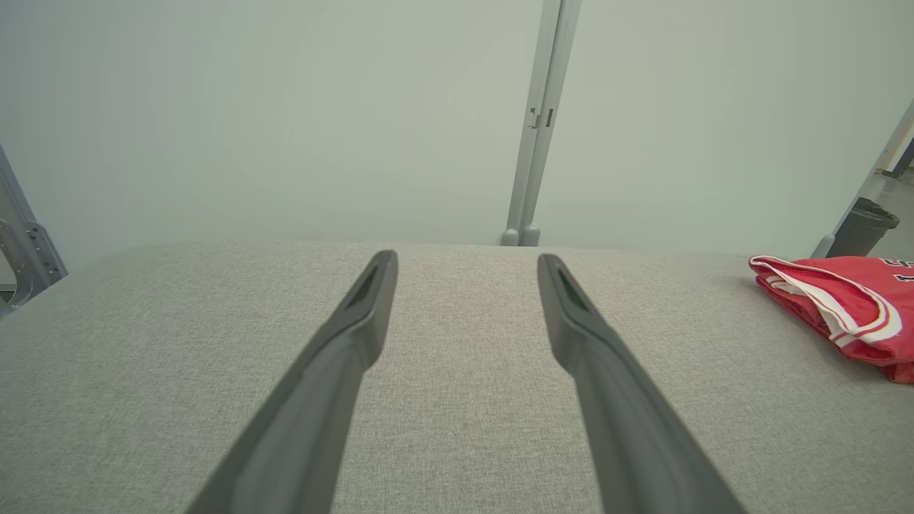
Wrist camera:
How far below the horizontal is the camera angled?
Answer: 32°.
